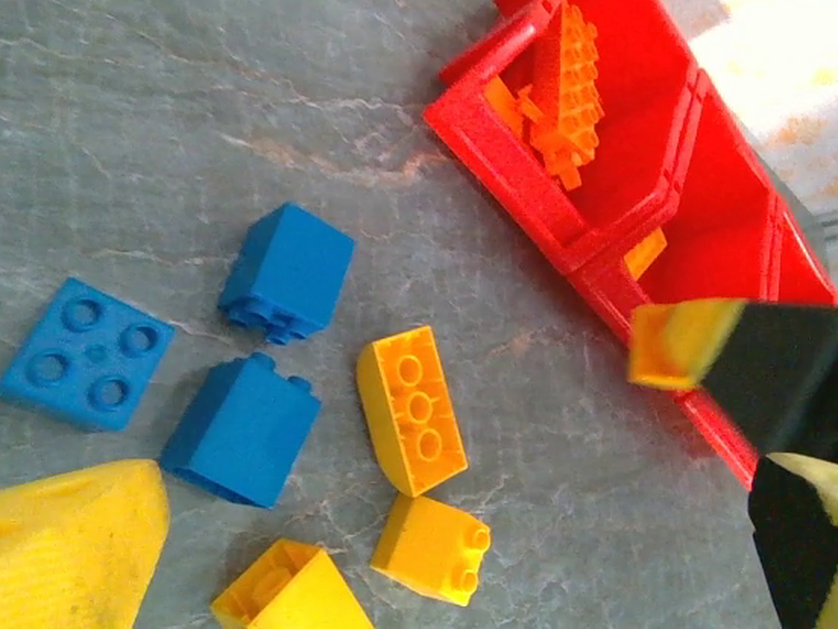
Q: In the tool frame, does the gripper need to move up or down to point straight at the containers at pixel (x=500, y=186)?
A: Down.
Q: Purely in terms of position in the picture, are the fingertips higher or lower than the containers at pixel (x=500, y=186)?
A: Lower.
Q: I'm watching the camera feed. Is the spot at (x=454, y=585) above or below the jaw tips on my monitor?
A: Below.
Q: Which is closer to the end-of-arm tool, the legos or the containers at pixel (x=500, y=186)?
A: The legos.
